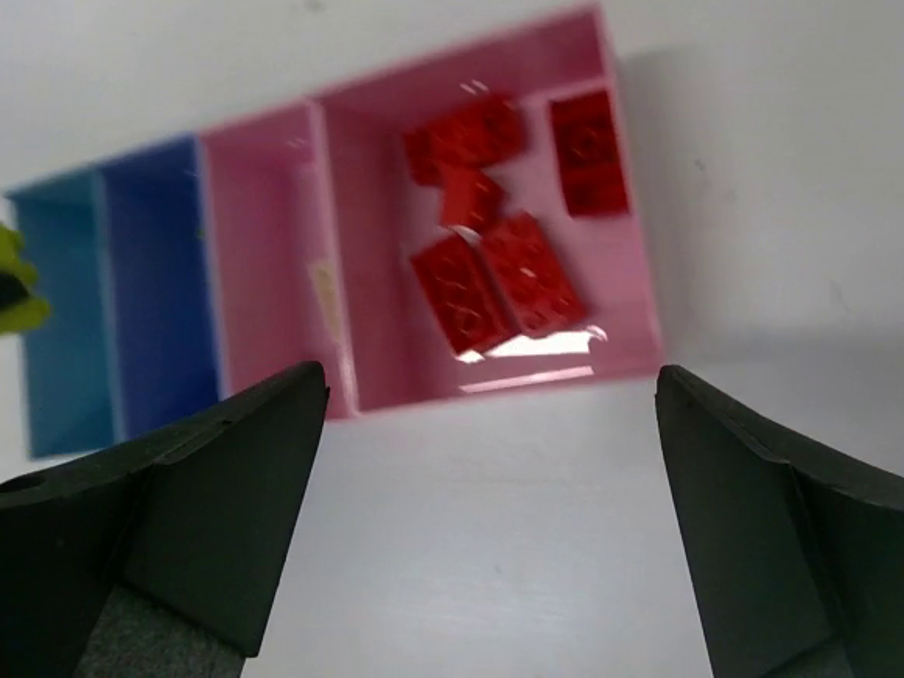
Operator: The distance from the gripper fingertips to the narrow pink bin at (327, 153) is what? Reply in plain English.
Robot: Around 203 mm, I'd say.
